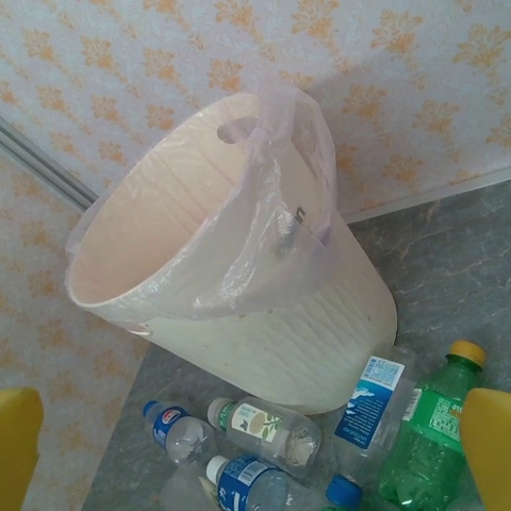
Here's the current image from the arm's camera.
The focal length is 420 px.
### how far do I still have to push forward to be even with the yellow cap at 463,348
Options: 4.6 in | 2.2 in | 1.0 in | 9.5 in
9.5 in

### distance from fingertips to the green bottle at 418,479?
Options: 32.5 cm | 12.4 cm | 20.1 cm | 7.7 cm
32.5 cm

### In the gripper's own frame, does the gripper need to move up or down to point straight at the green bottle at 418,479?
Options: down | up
down

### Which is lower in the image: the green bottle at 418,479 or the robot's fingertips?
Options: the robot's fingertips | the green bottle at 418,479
the green bottle at 418,479

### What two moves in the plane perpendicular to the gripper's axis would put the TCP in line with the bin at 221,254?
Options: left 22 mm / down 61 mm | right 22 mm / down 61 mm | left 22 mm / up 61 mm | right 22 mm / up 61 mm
left 22 mm / down 61 mm

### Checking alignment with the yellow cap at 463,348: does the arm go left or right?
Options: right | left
right

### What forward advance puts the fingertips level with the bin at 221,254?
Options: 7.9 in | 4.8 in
7.9 in

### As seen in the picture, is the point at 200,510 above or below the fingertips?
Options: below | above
below

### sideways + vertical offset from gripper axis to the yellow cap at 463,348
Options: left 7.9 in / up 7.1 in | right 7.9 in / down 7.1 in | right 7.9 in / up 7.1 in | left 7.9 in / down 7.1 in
right 7.9 in / down 7.1 in

